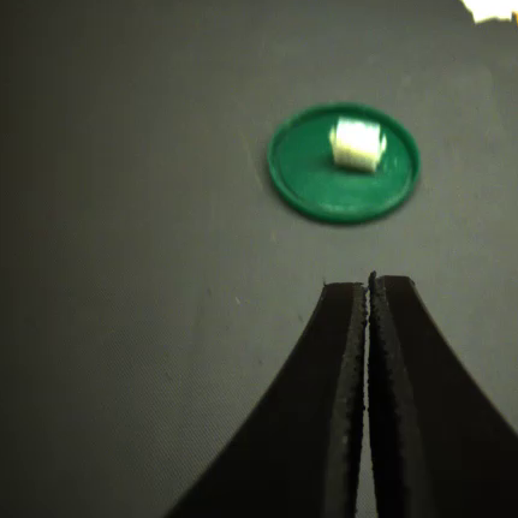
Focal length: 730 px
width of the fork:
not found
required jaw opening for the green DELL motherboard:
not visible
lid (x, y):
x=323, y=188
